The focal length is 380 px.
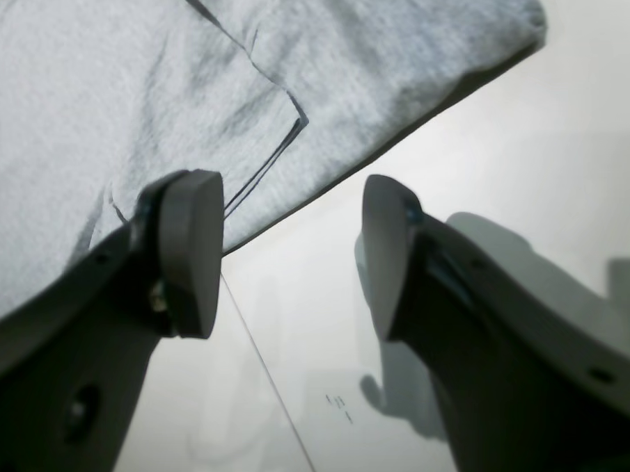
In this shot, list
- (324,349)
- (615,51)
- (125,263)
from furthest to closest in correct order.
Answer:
(324,349), (615,51), (125,263)

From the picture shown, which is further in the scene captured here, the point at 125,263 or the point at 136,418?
the point at 136,418

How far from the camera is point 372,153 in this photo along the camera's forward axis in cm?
19.1

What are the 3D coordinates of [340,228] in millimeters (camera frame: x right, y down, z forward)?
(13, -4, 200)

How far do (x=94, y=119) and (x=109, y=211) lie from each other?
0.237 feet

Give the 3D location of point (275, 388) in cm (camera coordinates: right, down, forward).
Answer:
(-2.4, 9.0, 22.5)

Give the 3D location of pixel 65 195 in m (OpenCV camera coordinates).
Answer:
(-0.208, -0.034, 0.303)

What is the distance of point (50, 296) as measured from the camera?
0.065 metres

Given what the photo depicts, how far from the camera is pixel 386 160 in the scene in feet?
0.617

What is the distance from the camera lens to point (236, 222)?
22.4 cm

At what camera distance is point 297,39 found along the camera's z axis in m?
0.203

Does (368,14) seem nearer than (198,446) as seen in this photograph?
Yes

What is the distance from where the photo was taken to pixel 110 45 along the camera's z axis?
0.266 meters

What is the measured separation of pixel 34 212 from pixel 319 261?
0.931ft

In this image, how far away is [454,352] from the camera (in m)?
0.077

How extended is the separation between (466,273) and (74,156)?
0.320 metres

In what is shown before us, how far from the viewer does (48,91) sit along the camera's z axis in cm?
30.5

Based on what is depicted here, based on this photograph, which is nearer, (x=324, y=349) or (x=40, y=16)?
(x=324, y=349)

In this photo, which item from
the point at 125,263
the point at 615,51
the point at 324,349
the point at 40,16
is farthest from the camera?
the point at 40,16

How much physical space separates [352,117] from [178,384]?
0.694 ft

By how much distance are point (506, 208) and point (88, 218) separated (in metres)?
0.289

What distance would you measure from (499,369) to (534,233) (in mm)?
118

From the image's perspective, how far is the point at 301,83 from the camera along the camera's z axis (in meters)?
0.203
